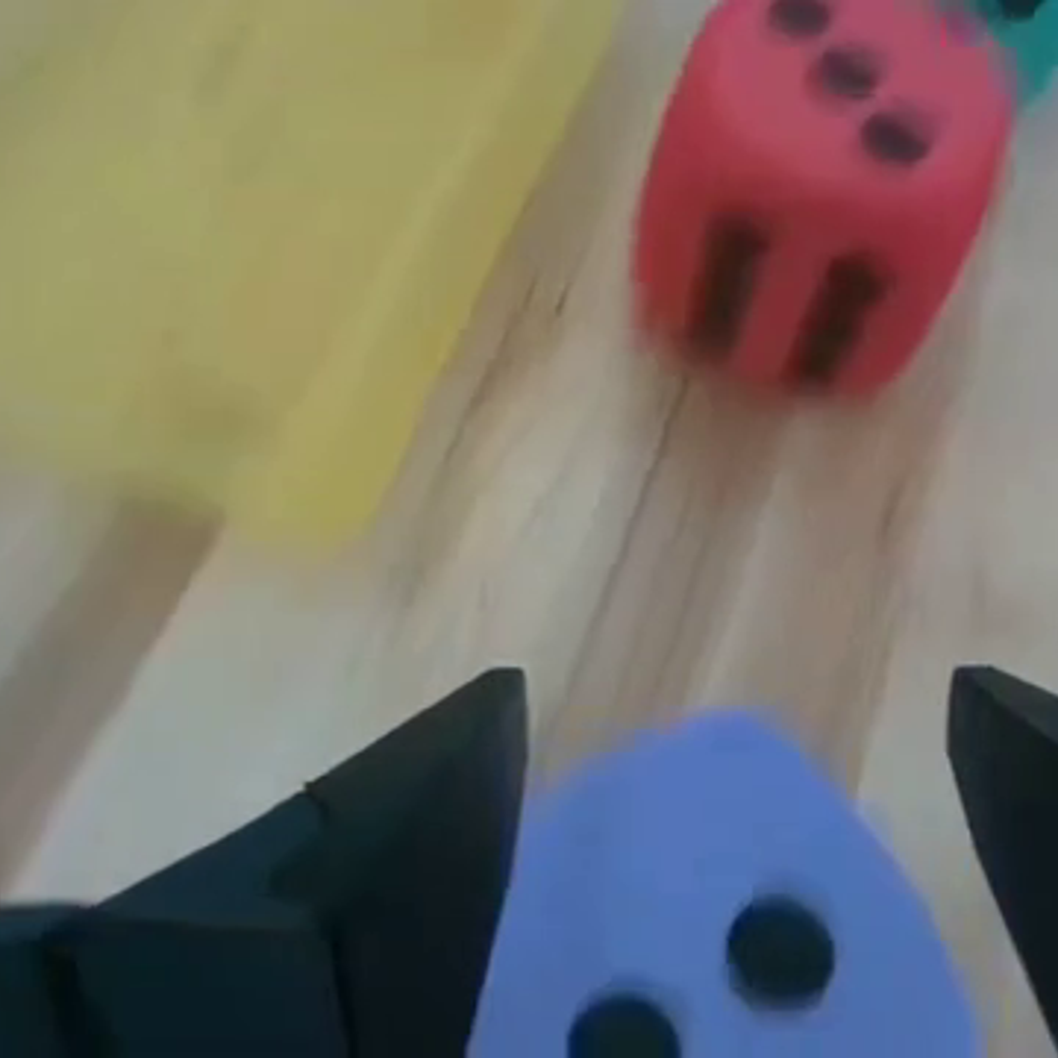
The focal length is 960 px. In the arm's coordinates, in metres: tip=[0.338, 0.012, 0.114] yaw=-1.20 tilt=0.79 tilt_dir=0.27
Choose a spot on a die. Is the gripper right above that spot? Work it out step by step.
Die: at (718, 912)
Where the gripper would land: (701, 782)
Error right in the picture ≈ 0.003 m
Error up in the picture ≈ -0.019 m
Picture right, in the arm's axes = (cos(yaw), sin(yaw)) = (cos(-1.20), sin(-1.20)) = (0.362, -0.932)
Picture up, in the arm's axes = (-sin(yaw), cos(yaw)) = (0.932, 0.362)
Move = error right × picture right + error up × picture up = 0.003 × (0.362, -0.932) + (-0.019) × (0.932, 0.362) = (-0.017, -0.010) m
New position = tip + move = (0.338, 0.012) + (-0.017, -0.010) = (0.321, 0.002) m
Length of the move = √((-0.017)² + (-0.010)²) = 0.01972 m
Lined up (within 0.02 m)? 0.01972 < 0.02, so yes
